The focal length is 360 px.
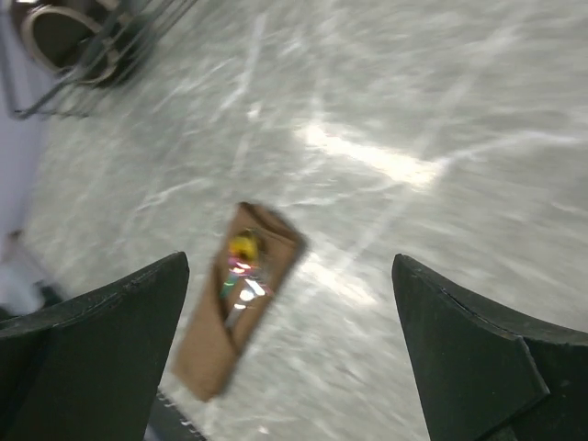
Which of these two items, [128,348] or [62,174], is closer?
[128,348]

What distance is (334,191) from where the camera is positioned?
39.0 centimetres

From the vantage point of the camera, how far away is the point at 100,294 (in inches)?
3.88

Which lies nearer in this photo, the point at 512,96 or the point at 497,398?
the point at 497,398

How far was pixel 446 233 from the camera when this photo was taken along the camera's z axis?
13.08 inches

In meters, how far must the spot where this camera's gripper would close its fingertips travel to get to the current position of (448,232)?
0.230

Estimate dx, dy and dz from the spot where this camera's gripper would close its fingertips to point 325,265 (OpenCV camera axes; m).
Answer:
(0.032, 0.032, 0.244)

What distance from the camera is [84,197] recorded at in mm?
638

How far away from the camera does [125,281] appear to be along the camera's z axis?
10.9cm

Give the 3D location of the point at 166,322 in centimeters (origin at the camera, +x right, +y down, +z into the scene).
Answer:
(-4.8, 3.7, 12.8)

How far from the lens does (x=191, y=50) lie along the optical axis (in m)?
0.507

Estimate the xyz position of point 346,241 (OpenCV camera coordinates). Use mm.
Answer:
(48, 24, 382)

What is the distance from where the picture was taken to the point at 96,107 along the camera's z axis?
62.5 cm

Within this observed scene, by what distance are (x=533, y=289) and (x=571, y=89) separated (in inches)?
6.49

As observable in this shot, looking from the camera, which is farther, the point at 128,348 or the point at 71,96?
the point at 71,96

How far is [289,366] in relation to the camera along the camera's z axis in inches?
16.26

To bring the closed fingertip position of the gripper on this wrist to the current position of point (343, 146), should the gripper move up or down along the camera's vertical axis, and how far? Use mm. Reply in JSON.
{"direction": "up", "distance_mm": 95}

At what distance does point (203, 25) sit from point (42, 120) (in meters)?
0.453

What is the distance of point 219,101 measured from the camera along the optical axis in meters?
0.478

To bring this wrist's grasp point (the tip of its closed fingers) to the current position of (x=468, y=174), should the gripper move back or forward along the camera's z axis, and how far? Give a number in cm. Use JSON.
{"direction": "forward", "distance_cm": 17.4}

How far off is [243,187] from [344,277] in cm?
17.1

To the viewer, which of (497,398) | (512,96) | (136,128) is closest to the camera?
(497,398)

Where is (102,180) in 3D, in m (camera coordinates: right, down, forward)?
(-0.337, -0.064, 0.609)

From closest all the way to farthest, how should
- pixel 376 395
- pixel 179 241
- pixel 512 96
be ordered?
pixel 512 96, pixel 376 395, pixel 179 241

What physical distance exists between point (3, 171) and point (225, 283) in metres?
0.600

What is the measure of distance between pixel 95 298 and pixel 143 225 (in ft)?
1.612
